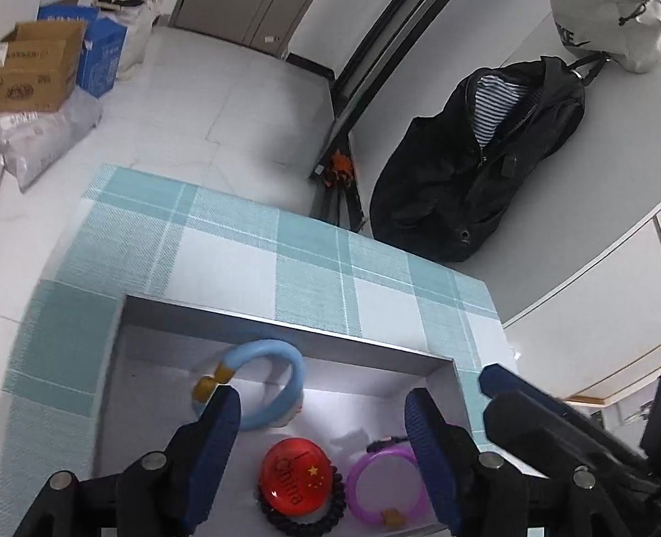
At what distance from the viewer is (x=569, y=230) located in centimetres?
42.2

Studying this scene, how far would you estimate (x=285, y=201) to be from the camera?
103.4cm

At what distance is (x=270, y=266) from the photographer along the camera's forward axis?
0.253m

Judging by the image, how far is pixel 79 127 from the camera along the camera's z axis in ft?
2.340

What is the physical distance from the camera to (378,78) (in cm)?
86.2

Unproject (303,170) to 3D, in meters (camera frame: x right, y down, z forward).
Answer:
(-0.095, -0.361, 1.202)

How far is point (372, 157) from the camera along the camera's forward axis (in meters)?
1.156

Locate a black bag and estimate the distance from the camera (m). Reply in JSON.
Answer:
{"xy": [474, 185], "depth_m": 0.487}

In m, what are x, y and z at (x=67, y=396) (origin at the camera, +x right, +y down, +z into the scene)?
(-0.133, 0.059, 0.123)

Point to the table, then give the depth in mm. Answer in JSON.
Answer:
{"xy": [222, 261], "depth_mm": 232}

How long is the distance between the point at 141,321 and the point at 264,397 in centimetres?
8.6

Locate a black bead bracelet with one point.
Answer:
(307, 520)

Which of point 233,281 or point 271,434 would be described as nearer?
point 271,434

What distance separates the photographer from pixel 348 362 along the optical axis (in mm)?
180

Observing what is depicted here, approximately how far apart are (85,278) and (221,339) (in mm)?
104

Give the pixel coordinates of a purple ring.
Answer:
(389, 491)

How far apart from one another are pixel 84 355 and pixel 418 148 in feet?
1.811

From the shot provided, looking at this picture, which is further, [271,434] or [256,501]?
[271,434]

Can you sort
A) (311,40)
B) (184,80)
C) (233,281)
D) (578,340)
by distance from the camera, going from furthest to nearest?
1. (311,40)
2. (184,80)
3. (578,340)
4. (233,281)

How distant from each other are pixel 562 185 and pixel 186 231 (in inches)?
21.27

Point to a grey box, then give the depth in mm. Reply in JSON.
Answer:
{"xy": [284, 331], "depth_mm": 149}

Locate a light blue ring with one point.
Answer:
(275, 377)

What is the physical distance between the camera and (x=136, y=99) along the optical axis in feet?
3.337
